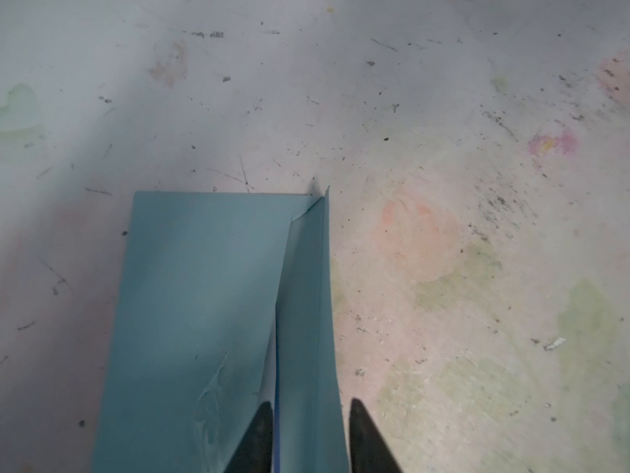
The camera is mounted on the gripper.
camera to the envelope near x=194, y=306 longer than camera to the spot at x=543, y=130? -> no
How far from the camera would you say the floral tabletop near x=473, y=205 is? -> 6.0 inches
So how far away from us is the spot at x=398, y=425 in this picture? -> 4.9 inches
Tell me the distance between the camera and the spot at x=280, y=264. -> 5.7 inches
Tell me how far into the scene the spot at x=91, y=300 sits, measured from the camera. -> 5.6 inches
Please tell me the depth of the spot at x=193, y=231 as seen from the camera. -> 5.9 inches
